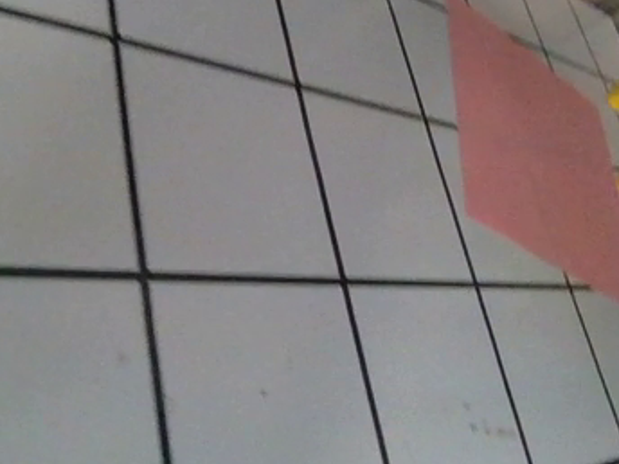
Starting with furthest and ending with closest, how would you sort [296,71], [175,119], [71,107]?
[296,71] → [175,119] → [71,107]

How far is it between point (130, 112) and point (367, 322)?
0.445ft

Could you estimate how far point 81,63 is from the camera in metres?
0.262

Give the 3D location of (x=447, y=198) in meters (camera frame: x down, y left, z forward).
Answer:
(-0.019, -0.076, 0.399)

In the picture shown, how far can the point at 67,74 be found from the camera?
0.840 ft

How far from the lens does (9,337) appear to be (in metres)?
0.209

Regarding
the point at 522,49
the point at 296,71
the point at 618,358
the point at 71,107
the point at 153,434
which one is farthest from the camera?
the point at 522,49

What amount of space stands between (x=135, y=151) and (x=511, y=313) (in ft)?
0.762

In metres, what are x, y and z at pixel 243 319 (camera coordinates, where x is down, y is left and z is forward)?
(0.032, 0.025, 0.271)

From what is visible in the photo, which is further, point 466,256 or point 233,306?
point 466,256

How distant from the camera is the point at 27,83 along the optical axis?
24.3cm

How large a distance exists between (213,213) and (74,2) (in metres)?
0.100

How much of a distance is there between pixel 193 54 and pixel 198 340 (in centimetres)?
12.7

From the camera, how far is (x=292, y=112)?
0.336 m

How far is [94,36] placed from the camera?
271 millimetres

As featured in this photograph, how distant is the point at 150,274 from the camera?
25.0cm

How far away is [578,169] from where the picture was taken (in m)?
0.534

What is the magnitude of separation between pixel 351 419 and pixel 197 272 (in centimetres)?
8.6

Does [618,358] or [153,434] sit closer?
[153,434]

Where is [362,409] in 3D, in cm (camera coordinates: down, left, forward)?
(7.1, -2.1, 29.6)

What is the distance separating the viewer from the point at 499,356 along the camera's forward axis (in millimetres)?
374

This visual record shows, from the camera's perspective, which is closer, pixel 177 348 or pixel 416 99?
pixel 177 348

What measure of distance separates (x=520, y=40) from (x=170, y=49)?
0.355m
